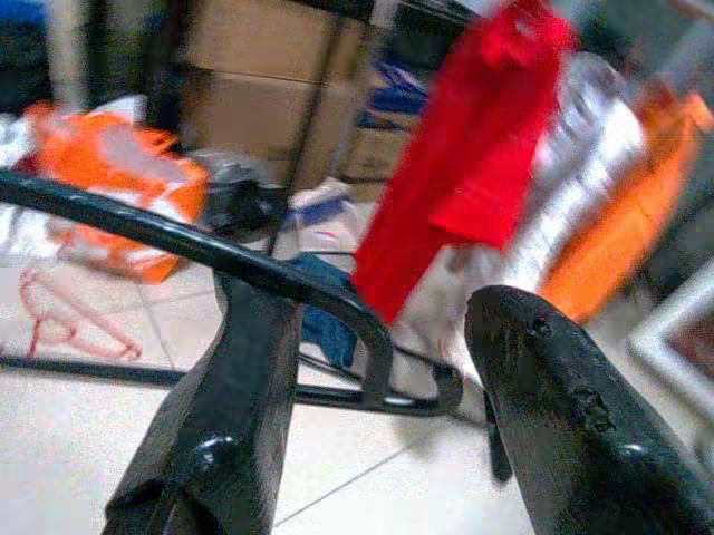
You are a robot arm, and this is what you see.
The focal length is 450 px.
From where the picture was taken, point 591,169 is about 0.59 metres away.
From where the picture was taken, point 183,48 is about 1.08 metres away.
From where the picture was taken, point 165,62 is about 1.07 metres away.
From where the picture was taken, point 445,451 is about 1.03 metres away.
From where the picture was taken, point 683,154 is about 0.59 metres away.
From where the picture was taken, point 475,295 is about 0.10 metres away.
